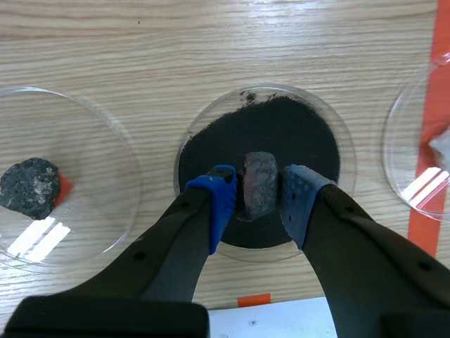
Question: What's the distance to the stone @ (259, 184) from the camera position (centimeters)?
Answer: Approximately 12.4cm

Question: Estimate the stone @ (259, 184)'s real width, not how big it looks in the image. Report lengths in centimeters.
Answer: Approximately 1.7cm

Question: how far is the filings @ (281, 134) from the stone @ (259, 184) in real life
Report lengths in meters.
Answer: Approximately 0.036m

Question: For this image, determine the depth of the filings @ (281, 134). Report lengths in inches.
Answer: Approximately 5.7in

